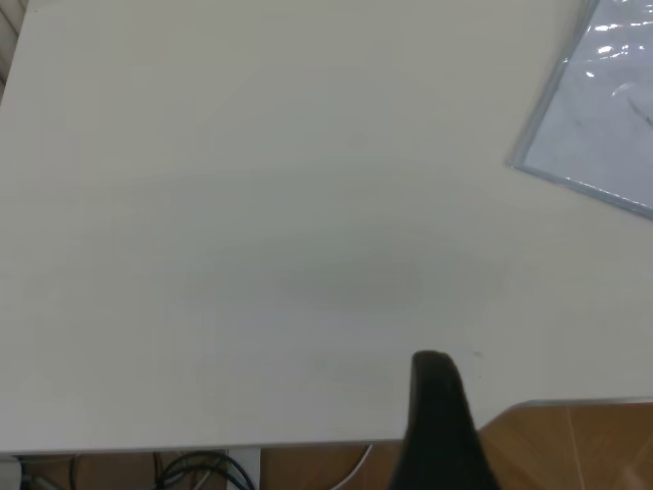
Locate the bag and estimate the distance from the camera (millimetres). [601, 123], 556 mm
